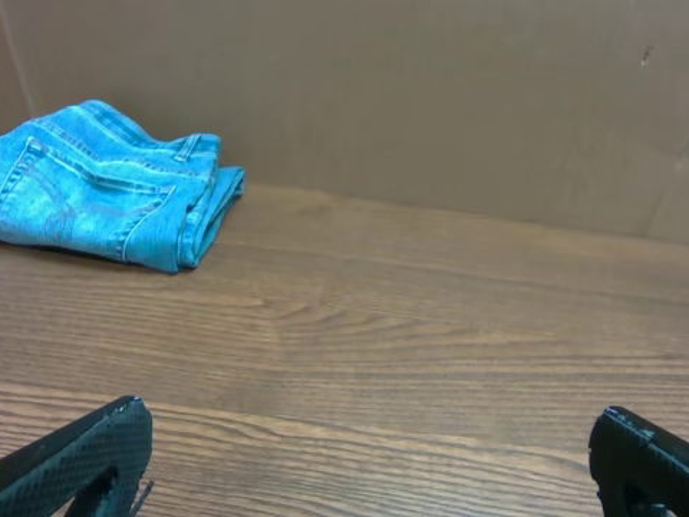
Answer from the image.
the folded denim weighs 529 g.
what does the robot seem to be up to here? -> probably handling or folding clothes
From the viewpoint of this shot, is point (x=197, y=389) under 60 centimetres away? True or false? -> True.
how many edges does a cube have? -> 12 edges
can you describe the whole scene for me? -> a folded piece of blue denim sits on the left side of a brown wood-grain surface, with a plain brownish panel behind it. two dark gripper fingers poke in from the bottom corners, and the rest of the surface is empty.
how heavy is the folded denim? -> 529 g
